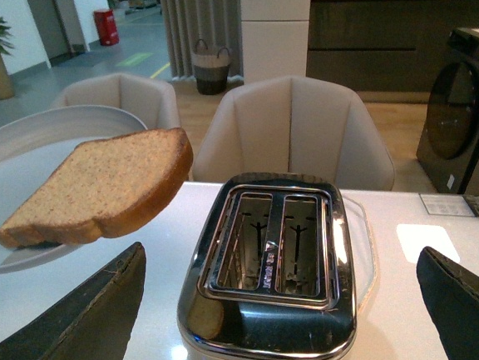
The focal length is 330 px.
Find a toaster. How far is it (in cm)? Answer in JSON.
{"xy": [271, 311], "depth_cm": 26.9}
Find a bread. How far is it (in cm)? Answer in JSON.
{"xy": [95, 192], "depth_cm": 23.8}
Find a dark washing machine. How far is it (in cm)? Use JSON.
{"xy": [471, 104], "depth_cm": 168.2}
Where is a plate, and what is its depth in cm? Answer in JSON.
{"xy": [38, 129], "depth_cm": 35.2}
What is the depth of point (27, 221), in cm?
23.6
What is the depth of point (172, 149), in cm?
24.9
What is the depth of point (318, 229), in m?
0.351
